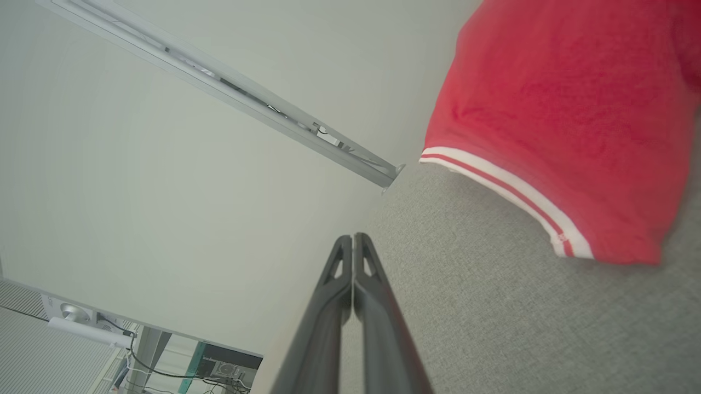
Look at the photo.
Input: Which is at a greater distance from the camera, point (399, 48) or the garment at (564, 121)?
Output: Point (399, 48) is further.
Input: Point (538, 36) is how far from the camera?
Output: Maybe 17.3 cm.
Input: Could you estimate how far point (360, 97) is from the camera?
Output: 67.5 cm from the camera.
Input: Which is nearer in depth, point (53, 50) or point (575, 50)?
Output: The closer one is point (575, 50).
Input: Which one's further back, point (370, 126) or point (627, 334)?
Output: Point (370, 126) is the farther one.
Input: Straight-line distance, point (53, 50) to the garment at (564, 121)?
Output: Best guess: 97.2 cm.
